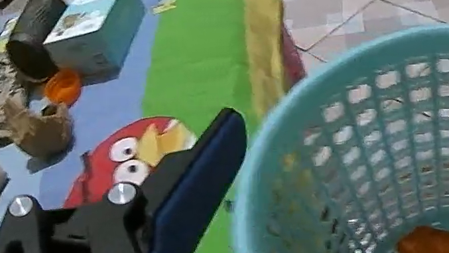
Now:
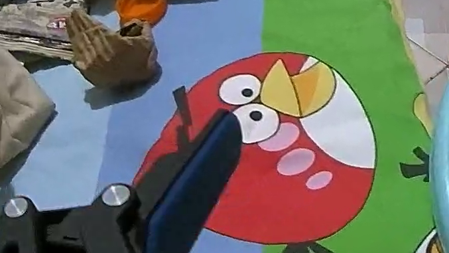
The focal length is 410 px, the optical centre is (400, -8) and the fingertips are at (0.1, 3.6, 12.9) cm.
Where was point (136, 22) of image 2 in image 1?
[52, 105]
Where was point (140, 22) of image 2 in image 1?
[56, 103]
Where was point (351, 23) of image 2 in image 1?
[209, 86]
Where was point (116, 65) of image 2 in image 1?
[40, 139]
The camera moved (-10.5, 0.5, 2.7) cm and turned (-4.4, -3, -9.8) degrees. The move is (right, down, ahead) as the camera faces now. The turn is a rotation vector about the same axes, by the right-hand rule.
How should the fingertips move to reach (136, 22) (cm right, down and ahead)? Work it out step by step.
Same point in image 1: (52, 105)
Lens distortion: too large to triangulate
Estimated depth ~ 20.9 cm
Right of the camera ~ -15.9 cm
Down from the camera ~ 1.8 cm
Offset = (right, down, depth) - fingertips = (-15.9, 1.8, 20.9) - (0.1, 3.6, 12.9) = (-16.0, -1.8, 8.0) cm
Would closing now pinch that exact spot? no
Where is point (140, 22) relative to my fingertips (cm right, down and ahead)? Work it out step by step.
Same point in image 1: (56, 103)
Lens distortion: too large to triangulate
Estimated depth ~ 21.2 cm
Right of the camera ~ -15.8 cm
Down from the camera ~ 1.8 cm
Offset = (right, down, depth) - fingertips = (-15.8, 1.8, 21.2) - (0.1, 3.6, 12.9) = (-15.9, -1.8, 8.3) cm
Would closing now pinch that exact spot? no
